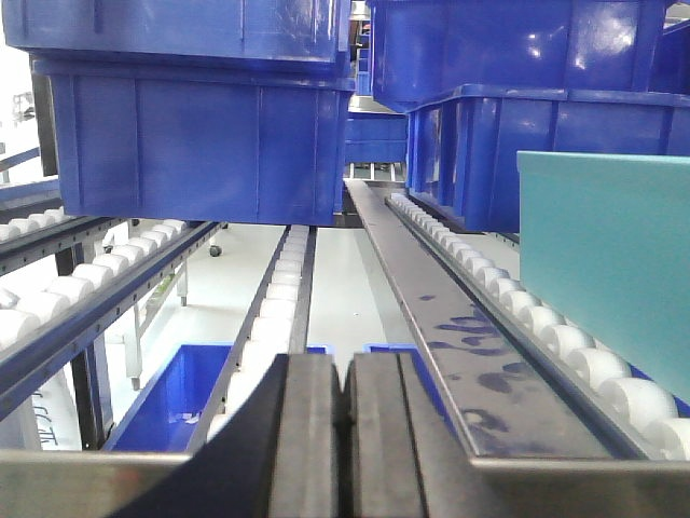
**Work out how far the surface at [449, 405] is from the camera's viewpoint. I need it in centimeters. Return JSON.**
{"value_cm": 22.0}

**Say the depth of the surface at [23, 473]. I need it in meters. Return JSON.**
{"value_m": 0.158}

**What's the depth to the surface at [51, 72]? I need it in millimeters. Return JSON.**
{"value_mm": 555}

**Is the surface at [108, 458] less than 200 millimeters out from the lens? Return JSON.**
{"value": true}

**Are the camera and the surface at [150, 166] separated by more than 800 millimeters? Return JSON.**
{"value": false}

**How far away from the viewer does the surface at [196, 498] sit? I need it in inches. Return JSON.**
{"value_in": 2.6}

